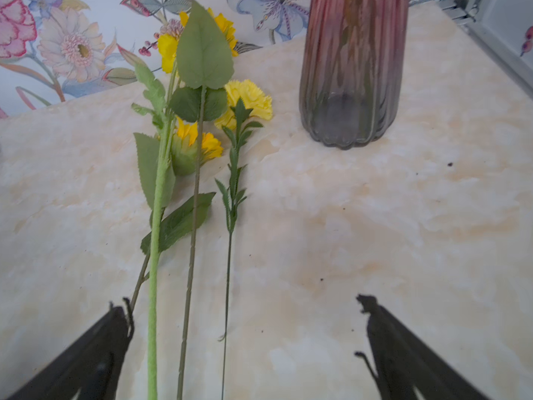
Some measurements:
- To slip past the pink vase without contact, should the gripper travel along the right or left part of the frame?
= left
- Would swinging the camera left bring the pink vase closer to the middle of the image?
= no
